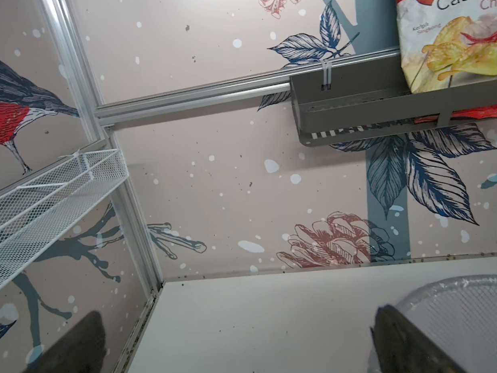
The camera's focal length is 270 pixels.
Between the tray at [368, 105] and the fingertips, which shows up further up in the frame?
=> the tray at [368, 105]
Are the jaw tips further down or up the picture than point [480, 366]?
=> up
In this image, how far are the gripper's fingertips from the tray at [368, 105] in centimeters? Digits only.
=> 36.1
